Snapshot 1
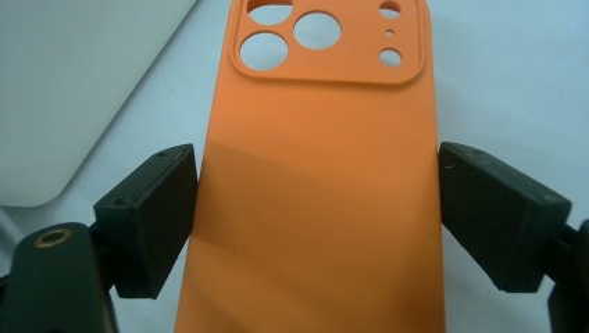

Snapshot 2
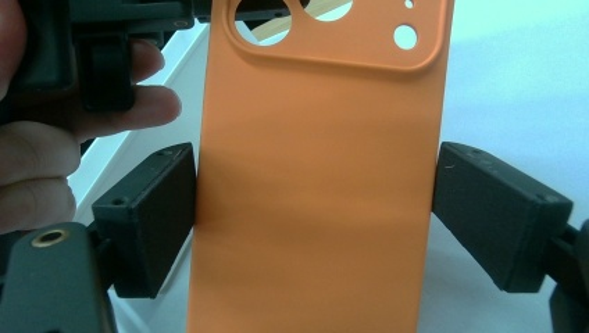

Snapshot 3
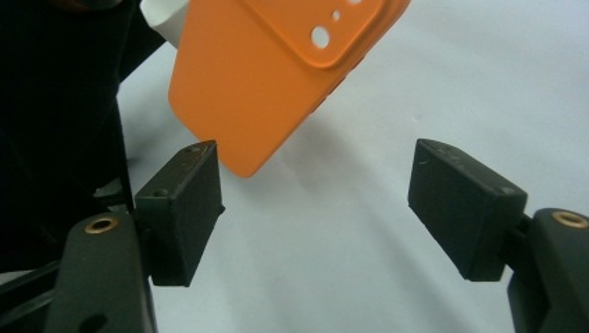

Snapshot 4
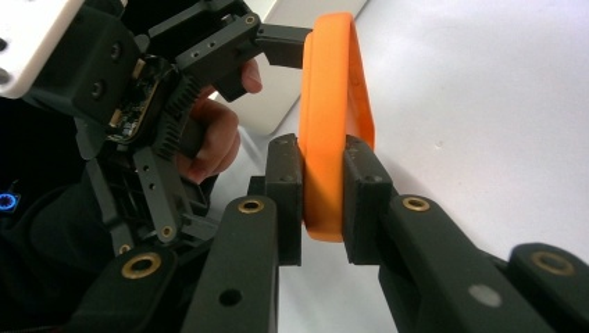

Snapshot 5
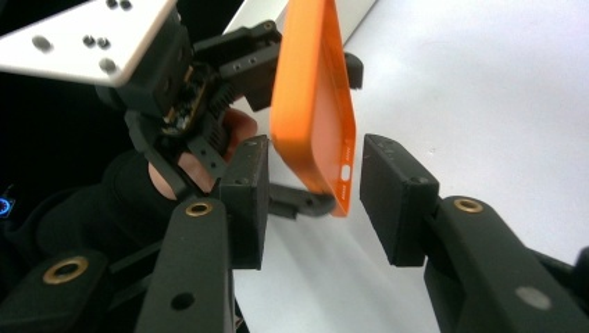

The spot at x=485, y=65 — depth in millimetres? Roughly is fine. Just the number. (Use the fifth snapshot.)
240
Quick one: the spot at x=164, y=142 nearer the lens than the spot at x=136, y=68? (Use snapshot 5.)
No.
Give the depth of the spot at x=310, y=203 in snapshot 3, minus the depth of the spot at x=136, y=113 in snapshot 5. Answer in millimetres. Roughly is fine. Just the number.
45
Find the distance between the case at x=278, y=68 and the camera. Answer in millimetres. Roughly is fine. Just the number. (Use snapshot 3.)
129
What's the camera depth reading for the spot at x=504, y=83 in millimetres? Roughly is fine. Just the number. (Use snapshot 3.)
191
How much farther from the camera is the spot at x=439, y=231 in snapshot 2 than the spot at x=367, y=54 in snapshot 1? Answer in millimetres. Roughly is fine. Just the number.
50
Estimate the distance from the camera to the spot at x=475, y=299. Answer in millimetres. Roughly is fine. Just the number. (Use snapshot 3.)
146
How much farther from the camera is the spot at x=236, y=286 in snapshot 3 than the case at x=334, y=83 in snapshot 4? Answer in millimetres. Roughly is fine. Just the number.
116
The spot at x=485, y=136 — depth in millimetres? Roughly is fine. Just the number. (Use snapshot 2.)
156
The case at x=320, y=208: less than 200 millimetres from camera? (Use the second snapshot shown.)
Yes.
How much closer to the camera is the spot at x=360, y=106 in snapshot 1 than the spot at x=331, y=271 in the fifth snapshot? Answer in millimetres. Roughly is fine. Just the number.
176
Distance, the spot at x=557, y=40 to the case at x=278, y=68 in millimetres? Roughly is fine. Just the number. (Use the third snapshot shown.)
187
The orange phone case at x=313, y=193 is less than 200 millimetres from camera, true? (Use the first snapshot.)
Yes.
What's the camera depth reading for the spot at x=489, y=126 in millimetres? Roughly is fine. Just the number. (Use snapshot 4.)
212
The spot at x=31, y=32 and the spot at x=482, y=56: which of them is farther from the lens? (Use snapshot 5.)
spot at x=482, y=56
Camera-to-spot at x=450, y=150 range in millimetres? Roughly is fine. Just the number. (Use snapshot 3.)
93
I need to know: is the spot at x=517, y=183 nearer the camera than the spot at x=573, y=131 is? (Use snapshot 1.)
Yes.
